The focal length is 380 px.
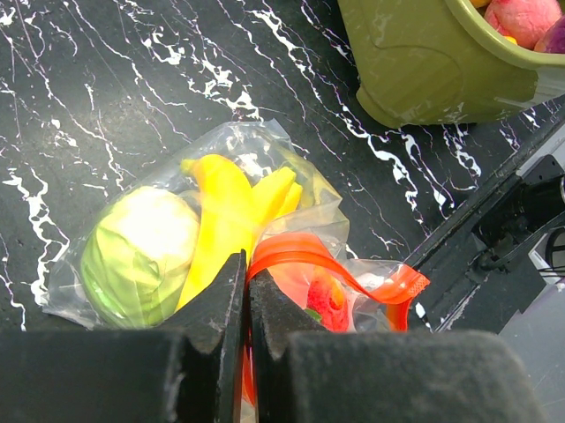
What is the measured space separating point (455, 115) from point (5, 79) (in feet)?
1.471

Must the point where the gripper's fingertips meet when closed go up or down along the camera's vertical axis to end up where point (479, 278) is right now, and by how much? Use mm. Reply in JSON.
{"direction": "down", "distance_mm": 58}

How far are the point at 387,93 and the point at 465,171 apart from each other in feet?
0.538

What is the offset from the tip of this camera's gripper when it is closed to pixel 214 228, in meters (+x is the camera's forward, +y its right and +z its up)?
(0.103, -0.032, 0.009)

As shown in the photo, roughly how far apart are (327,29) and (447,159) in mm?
219

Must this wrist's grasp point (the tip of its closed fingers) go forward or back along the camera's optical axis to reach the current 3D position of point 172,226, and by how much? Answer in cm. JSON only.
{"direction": "forward", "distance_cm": 10.3}

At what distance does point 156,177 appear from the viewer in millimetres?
327

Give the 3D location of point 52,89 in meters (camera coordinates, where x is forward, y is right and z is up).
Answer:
(0.325, -0.206, 0.110)

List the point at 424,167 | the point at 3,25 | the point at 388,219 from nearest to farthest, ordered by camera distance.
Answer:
the point at 3,25
the point at 388,219
the point at 424,167

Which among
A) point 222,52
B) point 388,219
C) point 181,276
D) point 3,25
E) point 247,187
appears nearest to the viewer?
point 181,276

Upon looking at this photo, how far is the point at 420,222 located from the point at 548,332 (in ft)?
0.703

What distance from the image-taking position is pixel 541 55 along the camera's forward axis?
0.318 m

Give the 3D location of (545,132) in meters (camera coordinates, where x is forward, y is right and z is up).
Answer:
(0.586, 0.383, 0.116)

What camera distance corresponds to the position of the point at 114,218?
0.245 metres

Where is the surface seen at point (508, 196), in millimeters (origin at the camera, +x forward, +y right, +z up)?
(506, 286, 18)

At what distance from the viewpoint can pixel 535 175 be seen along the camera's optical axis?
54.4 cm

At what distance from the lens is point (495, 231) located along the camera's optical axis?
0.482m

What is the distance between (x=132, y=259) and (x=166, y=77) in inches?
8.43

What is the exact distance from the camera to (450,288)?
444mm

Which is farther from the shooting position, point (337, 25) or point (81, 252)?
point (337, 25)

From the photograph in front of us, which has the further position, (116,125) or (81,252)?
(116,125)

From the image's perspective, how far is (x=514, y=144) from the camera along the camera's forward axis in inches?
21.67

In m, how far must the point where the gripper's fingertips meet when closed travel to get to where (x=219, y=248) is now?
0.102

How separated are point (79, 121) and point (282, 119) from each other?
0.200 metres

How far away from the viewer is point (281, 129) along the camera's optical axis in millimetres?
406

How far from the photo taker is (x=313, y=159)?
0.414 metres

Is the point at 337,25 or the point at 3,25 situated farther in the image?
the point at 337,25
